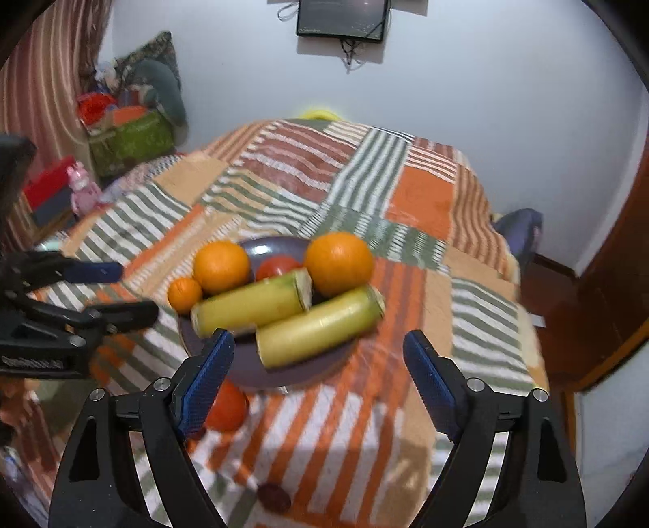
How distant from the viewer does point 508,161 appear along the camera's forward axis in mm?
953

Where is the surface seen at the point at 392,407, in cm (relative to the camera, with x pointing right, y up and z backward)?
(6.6, -12.0, -19.0)

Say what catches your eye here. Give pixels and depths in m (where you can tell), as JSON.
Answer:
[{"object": "red fruit", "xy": [227, 406], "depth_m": 0.150}, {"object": "small dark fruit", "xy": [275, 496]}, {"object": "dark purple plate", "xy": [251, 365], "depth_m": 0.210}]

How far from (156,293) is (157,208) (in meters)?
0.19

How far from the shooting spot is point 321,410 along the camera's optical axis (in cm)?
18.2

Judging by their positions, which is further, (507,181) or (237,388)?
(507,181)

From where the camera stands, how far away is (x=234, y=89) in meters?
1.07

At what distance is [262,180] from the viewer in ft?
1.38

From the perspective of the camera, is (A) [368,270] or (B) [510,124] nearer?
(A) [368,270]

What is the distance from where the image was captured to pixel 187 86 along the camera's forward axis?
106.1 cm

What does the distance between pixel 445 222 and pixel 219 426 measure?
16.56 inches

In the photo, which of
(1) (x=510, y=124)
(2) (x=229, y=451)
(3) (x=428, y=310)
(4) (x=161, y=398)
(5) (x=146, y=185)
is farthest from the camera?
(1) (x=510, y=124)

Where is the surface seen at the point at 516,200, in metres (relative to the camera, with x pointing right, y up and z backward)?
(1.166, 0.402, -1.082)

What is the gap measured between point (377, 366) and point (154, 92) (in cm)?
165.2

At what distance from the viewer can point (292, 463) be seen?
0.468ft

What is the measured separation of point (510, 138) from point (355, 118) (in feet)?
2.74

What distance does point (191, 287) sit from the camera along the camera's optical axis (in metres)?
0.22

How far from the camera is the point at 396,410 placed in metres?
0.19
